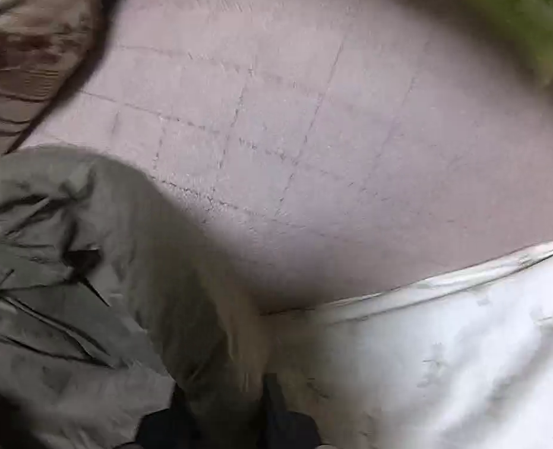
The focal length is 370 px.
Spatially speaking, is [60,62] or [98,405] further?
[98,405]

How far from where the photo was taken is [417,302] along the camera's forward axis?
8.29 inches

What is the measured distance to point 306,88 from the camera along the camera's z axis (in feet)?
0.537

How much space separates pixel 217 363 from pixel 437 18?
0.168m

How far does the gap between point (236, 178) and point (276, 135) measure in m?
0.031

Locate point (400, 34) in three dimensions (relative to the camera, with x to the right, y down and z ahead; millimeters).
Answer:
(58, -88, 145)

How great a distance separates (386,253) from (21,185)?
18.0cm

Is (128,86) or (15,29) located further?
(128,86)

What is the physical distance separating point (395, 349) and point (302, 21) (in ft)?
0.604

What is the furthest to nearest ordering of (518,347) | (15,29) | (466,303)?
1. (466,303)
2. (518,347)
3. (15,29)

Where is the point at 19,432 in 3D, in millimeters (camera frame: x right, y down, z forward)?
(-187, 147, 185)

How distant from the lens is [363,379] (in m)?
0.199

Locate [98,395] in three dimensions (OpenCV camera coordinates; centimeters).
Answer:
(-11.9, 11.3, 20.4)

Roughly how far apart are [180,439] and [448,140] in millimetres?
164

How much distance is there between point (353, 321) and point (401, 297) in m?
0.034

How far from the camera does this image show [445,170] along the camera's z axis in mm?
166

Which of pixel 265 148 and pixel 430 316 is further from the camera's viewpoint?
pixel 430 316

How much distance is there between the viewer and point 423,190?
0.174 metres

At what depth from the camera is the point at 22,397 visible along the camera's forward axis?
19.3 centimetres

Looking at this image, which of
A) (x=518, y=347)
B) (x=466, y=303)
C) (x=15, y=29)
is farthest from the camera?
(x=466, y=303)

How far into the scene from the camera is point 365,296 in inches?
8.78

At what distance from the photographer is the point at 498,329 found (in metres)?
0.179

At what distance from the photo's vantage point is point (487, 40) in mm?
132
